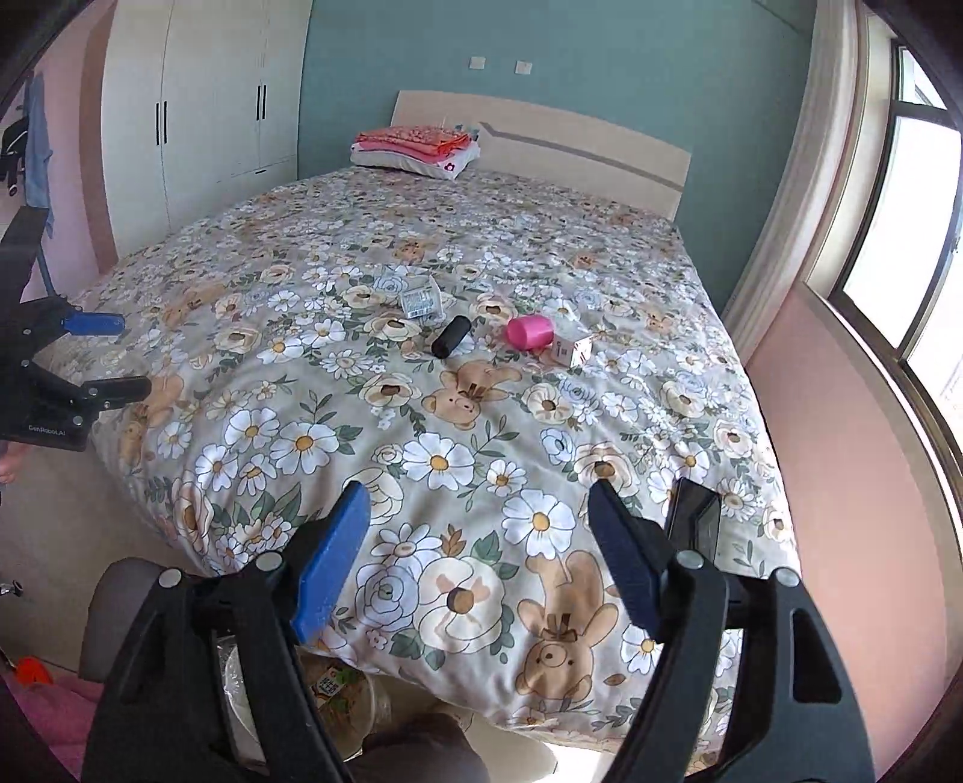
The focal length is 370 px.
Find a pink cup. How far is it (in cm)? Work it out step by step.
Pixel: (529, 332)
Endpoints: (505, 332), (553, 332)
Size in the image = 553 − 505 = 48 px
Actual size ≈ 8.0 cm
Depth = focal length × actual size / size in the image = 370 × 8.0 / 48 = 61.7 cm
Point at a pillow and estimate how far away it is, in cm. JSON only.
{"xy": [449, 167], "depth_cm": 157.9}
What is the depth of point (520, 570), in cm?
32.5
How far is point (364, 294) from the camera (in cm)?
65.4
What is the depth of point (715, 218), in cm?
160.7
